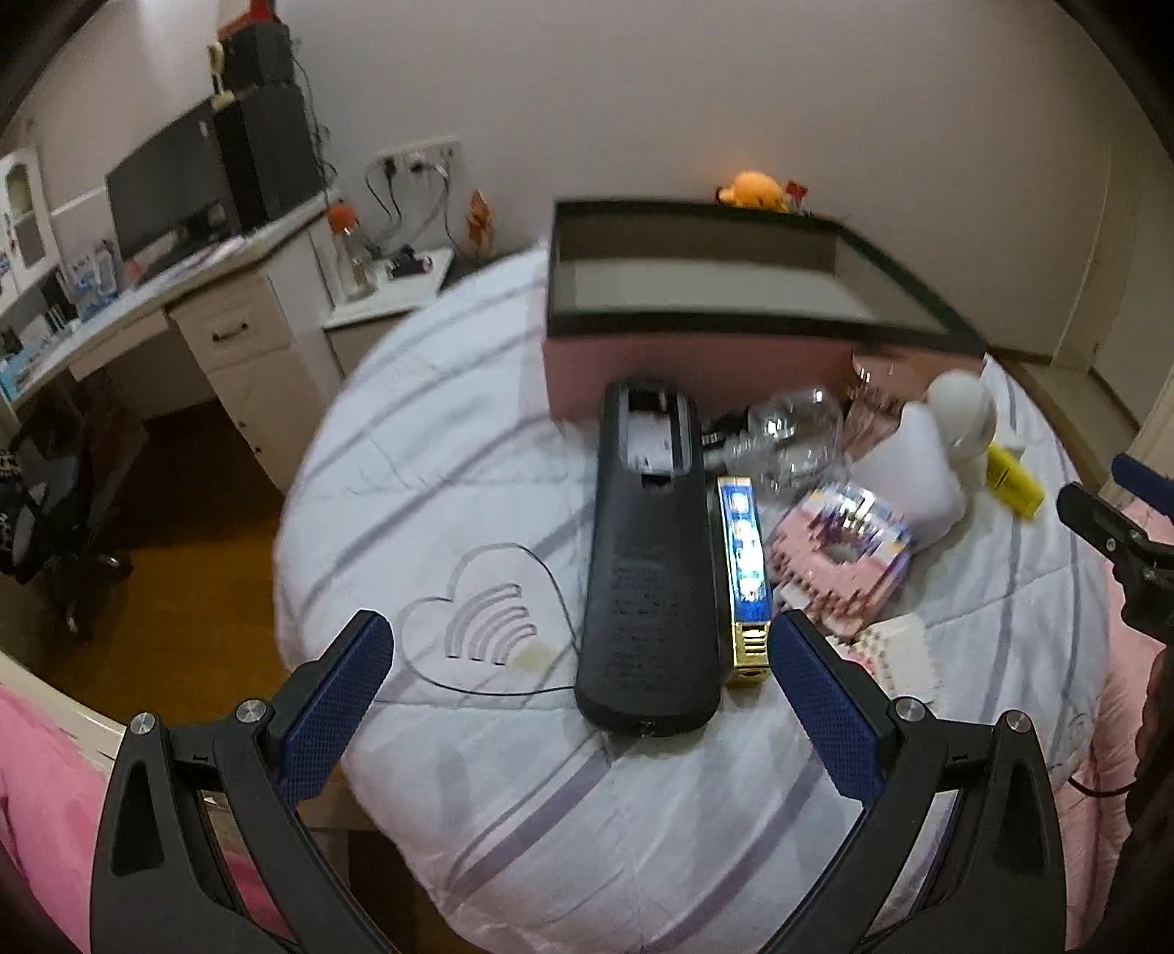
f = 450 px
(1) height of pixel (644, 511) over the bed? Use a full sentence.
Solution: Pixel (644, 511) is 2.2 centimetres above the bed.
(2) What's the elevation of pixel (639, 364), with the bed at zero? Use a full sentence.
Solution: Pixel (639, 364) is 2.7 centimetres above the bed.
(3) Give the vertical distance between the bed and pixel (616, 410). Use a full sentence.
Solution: Pixel (616, 410) is 2.7 centimetres above the bed.
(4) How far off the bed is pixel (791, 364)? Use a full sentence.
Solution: Pixel (791, 364) is 2.8 centimetres above the bed.
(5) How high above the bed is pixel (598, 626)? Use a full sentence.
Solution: Pixel (598, 626) is 1.7 centimetres above the bed.
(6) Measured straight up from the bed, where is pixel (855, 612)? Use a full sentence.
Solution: Measured up from the bed, pixel (855, 612) is at 1.7 centimetres.
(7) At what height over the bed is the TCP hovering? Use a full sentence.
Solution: To bring its tips level with the bed, the hand must descend 2.5 centimetres.
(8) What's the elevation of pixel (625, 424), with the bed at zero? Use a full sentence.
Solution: Measured up from the bed, pixel (625, 424) is at 2.6 centimetres.
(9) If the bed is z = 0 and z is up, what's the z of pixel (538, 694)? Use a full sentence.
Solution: Relative to the bed, the height of pixel (538, 694) is 0.0 centimetres.
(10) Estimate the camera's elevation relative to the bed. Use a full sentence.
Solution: The lens's height over the bed is 14.6 centimetres.
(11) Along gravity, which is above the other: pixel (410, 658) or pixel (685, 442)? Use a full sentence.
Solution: The one that's higher is pixel (685, 442).
